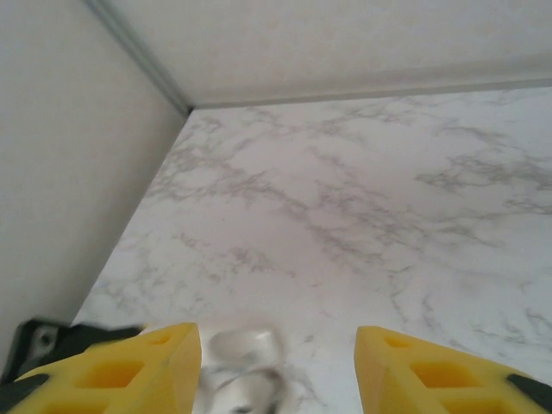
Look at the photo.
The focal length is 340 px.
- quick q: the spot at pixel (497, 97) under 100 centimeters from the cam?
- yes
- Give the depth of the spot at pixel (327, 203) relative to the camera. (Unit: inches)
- 21.1 inches
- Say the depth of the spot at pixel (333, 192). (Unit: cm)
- 54.2 centimeters
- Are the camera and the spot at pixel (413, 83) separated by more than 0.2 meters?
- yes
